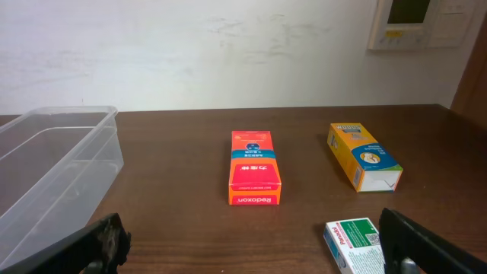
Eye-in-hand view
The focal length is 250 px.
The gripper is lined up with the green-white box at column 355, row 245 once it moves 12 cm right and 14 cm down.
For the fingers to line up with the yellow box at column 364, row 155, the hand should shift 18 cm right.
Right now, the orange box at column 255, row 176 is 24 cm from the gripper tips.
Projected onto the approach axis, the distance from the fingertips to the yellow box at column 364, row 155 comes to 25 cm.
The approach depth from the fingertips to the green-white box at column 355, row 245 is about 11 cm.
